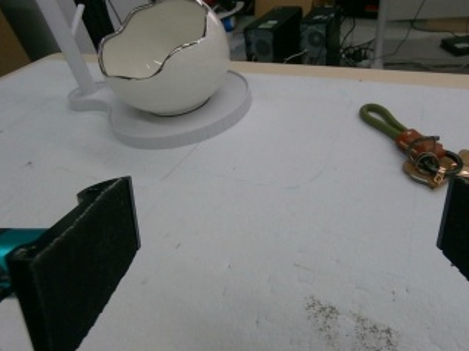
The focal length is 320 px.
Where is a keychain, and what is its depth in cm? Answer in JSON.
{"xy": [433, 164], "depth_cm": 24.1}
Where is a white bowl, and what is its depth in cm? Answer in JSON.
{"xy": [167, 81], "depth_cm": 29.2}
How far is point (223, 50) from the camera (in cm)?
32.1
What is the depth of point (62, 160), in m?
0.333
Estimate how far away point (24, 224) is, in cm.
26.5
